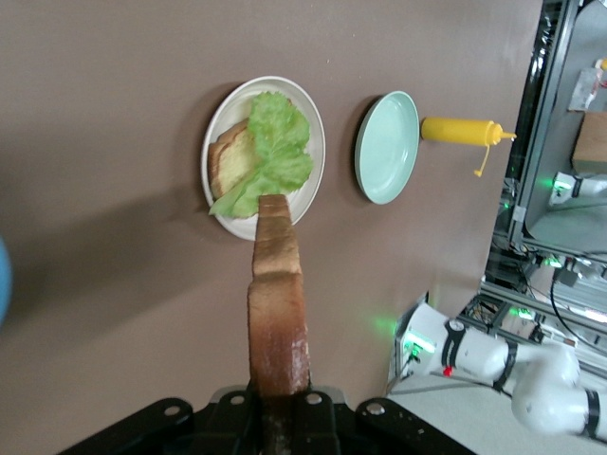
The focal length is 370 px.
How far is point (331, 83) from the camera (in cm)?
53.7
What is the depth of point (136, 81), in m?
0.337
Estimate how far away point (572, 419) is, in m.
0.766
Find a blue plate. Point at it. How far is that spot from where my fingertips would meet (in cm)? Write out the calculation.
Where the fingertips would meet: pixel (283, 370), depth: about 16.4 cm
Blue plate: pixel (389, 135), depth: about 68.4 cm
Forward = object depth - fingertip depth = 68.4 - 16.4 = 52.0 cm
Right of the fingertips: about 16.4 cm
Down from the fingertips: about -24.3 cm
Distance = sqrt(forward^2 + right^2 + down^2) = sqrt(52.0^2 + 16.4^2 + (-24.3)^2) = 59.7 cm
